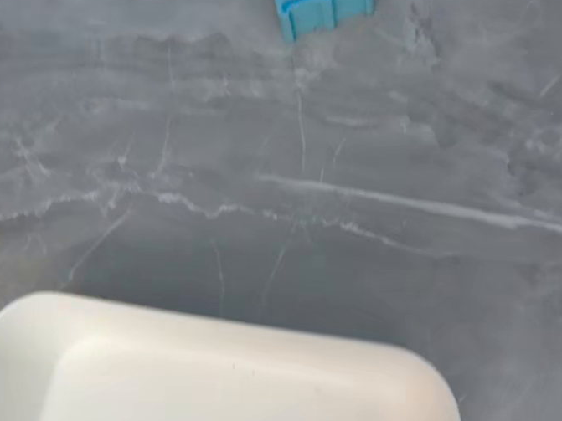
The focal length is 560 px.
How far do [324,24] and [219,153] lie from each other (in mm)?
82

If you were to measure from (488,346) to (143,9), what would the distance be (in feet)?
0.805

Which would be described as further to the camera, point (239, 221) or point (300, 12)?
point (300, 12)

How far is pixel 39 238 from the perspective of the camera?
288 mm

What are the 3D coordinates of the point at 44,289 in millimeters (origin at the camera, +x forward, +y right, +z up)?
(277, -114, -37)

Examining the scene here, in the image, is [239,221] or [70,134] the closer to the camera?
[239,221]

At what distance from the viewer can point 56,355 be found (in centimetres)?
25.4

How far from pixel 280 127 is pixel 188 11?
0.087 meters

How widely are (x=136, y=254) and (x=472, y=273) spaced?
157mm

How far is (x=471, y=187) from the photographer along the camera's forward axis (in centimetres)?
25.7

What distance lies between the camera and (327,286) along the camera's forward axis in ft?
0.824

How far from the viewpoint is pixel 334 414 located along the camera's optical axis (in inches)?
8.89

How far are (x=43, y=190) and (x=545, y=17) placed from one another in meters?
0.262

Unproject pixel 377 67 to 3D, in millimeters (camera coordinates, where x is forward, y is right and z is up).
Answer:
(290, 48, 63)

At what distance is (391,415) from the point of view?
0.725 feet

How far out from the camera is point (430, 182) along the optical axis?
261 millimetres

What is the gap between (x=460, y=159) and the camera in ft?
0.863

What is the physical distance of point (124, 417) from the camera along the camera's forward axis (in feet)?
0.797

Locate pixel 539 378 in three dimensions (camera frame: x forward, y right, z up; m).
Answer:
(0.218, 0.106, -0.064)

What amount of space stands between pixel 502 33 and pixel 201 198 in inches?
6.49
